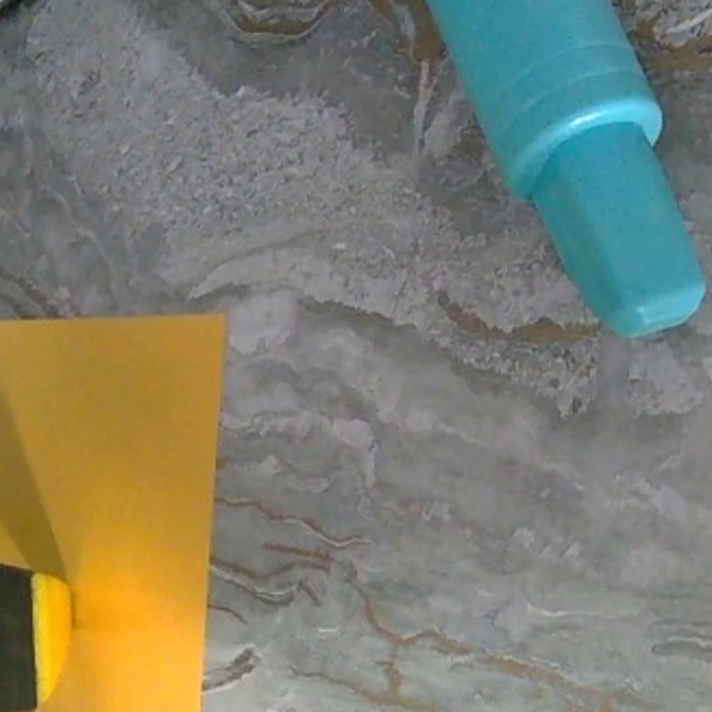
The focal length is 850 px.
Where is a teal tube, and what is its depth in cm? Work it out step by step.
Pixel: (569, 114)
Opposite edges: (488, 136), (641, 68)
Size in the image = sqrt((641 - 488)^2 + (136 - 68)^2) = 167 px
True size: about 3.0 cm
Distance from the camera = focal length * true size / size in the image = 850 * 3.0 / 167 = 15.3 cm
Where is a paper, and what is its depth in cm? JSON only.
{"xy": [46, 445], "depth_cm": 26.5}
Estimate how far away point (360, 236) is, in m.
0.209
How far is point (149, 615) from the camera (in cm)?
23.9
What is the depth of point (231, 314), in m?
0.229
